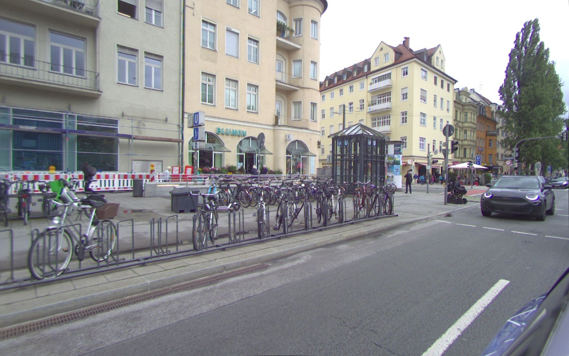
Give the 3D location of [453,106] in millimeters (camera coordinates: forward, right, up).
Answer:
(52439, 30761, 11591)

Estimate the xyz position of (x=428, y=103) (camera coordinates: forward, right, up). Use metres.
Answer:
(45.72, 23.01, 10.54)

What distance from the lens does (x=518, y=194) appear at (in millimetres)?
9809

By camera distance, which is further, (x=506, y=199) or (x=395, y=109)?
(x=395, y=109)

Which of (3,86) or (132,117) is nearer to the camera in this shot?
(3,86)

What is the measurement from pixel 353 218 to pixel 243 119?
1658cm

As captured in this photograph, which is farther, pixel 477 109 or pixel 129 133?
pixel 477 109

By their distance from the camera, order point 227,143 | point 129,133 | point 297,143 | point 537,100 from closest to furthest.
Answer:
point 129,133 < point 227,143 < point 297,143 < point 537,100

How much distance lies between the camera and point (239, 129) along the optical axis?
75.6 feet

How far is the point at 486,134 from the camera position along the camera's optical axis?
6610cm

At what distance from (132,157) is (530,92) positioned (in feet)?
220

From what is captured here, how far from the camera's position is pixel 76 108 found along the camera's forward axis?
53.2 feet

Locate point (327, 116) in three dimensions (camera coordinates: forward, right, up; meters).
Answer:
(59.80, 9.47, 11.34)

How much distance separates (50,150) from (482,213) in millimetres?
20086

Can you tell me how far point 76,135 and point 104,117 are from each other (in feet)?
5.67

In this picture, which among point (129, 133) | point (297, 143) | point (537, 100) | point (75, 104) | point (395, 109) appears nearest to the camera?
point (75, 104)

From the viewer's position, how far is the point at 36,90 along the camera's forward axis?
15100 millimetres

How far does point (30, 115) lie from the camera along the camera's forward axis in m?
14.3

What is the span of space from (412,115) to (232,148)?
31.4 metres

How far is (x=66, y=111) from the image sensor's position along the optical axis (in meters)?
15.2

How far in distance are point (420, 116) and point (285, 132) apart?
91.9ft

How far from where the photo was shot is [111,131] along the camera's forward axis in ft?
56.5

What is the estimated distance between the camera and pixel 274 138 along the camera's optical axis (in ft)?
83.5
